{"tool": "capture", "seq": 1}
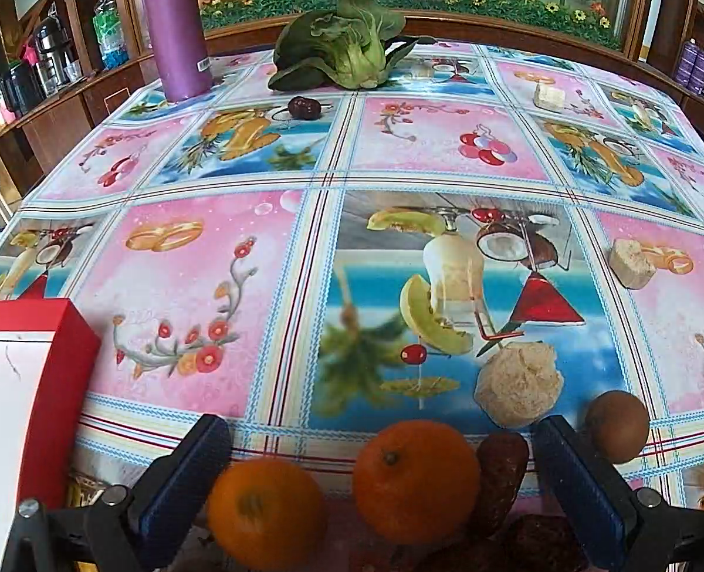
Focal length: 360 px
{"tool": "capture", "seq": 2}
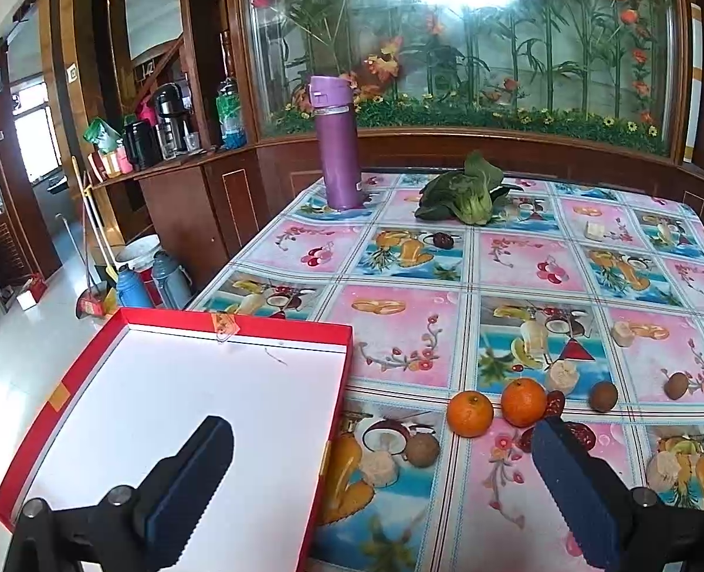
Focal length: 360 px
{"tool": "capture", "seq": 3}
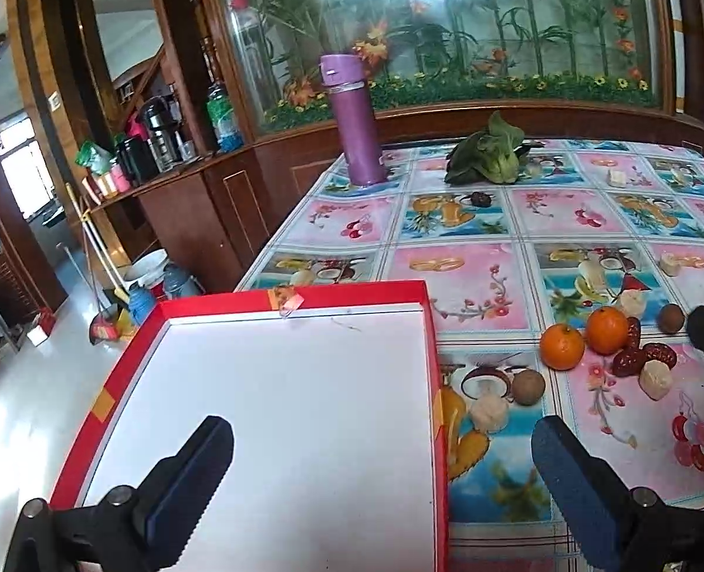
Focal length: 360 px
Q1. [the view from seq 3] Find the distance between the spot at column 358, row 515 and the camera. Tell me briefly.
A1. Depth: 16.4cm.

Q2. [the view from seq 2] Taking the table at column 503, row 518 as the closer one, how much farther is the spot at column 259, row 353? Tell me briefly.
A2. 14.3cm behind.

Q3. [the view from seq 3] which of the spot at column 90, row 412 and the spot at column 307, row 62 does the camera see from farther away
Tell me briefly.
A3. The spot at column 307, row 62 is the more distant one.

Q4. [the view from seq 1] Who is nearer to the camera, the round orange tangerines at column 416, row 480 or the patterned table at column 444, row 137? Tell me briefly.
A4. It looks like the round orange tangerines is nearer.

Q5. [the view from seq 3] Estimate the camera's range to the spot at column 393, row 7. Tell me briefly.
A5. It's about 105.7cm away.

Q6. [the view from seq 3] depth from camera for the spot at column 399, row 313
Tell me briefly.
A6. Approximately 29.5cm.

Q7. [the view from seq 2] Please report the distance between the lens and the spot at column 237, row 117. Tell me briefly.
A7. The camera is 135.8cm from the spot at column 237, row 117.

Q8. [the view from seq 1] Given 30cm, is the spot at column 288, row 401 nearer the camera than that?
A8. yes

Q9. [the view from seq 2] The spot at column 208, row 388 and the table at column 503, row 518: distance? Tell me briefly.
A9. They're about 24.4cm apart.

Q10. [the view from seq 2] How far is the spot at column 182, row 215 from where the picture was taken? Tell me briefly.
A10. Somewhere near 152.8cm.

